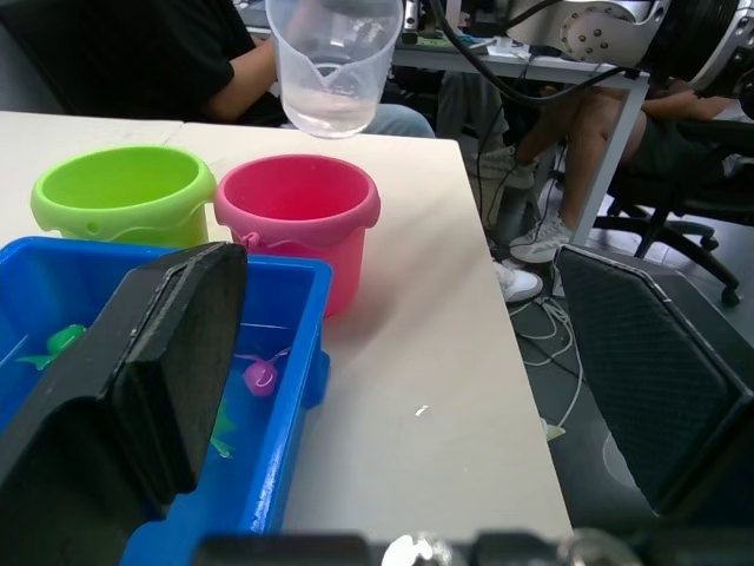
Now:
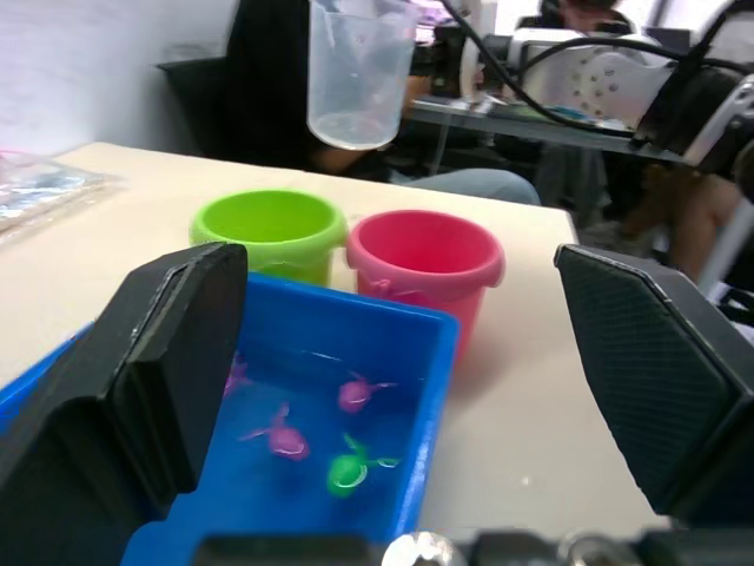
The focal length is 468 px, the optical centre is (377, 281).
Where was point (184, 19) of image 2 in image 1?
out of view
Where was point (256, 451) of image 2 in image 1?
hidden
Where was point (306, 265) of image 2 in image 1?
[171, 227]
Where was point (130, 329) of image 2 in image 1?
on the gripper
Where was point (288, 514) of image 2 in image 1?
hidden
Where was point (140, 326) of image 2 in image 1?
on the gripper
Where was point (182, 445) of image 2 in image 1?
on the gripper
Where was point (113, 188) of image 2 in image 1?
out of view
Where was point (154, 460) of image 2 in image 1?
on the gripper
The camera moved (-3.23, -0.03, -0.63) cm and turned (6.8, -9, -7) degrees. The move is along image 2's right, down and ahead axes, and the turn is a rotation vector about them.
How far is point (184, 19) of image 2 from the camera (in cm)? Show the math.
Same point in image 1: out of view, so can't triangulate
Estimated depth ≈ 92.4 cm
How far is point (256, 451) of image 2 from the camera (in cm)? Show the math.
Same point in image 1: hidden, so can't triangulate
Estimated depth ≈ 25.6 cm
